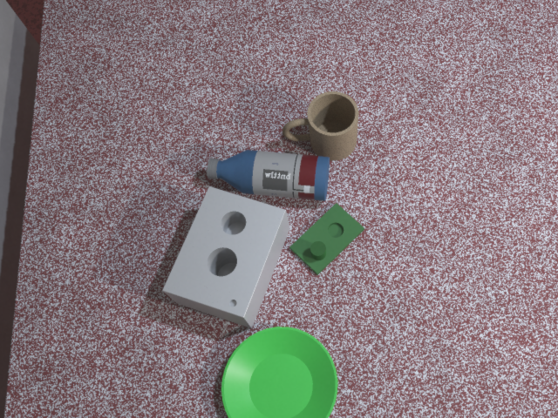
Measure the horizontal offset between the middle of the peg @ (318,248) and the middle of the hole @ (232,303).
about 14 cm

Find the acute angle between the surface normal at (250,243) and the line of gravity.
about 0°

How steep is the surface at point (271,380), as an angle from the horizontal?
about 0°

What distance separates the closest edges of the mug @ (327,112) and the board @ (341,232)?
about 7 cm

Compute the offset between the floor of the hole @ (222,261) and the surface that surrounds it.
about 7 cm

